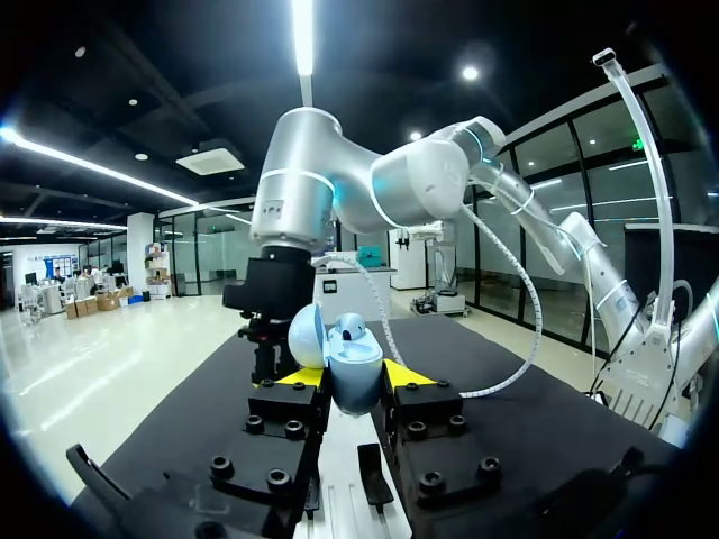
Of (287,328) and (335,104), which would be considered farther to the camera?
(335,104)

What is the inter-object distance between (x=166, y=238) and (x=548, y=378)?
693.8cm

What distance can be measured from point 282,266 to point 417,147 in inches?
7.94

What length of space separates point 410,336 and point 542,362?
168.4cm

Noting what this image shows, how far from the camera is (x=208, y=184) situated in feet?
13.543

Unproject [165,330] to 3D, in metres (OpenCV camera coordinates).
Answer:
(-2.720, 0.789, 2.353)

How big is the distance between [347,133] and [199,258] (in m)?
4.387

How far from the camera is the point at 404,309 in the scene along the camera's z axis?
3.547 meters

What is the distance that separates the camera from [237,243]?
488.9 centimetres

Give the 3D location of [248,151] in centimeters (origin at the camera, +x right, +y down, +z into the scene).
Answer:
(-190.4, -205.0, 324.3)

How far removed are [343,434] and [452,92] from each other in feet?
10.391

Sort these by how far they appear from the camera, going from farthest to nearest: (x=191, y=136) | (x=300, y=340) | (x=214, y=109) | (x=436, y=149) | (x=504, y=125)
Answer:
(x=504, y=125), (x=191, y=136), (x=214, y=109), (x=436, y=149), (x=300, y=340)

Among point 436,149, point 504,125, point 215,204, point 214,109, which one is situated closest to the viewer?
point 436,149

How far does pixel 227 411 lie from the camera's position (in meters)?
0.266

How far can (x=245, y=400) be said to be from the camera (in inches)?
12.00

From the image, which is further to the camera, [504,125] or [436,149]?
[504,125]

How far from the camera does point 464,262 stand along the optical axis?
3811 millimetres

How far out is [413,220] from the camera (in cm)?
27.3

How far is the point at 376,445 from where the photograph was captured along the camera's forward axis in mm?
176

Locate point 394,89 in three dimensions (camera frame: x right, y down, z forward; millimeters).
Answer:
(371, -2134, 2110)

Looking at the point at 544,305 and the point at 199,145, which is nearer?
the point at 544,305

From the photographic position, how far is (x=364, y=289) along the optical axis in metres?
2.684

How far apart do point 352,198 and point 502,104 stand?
3.293 meters
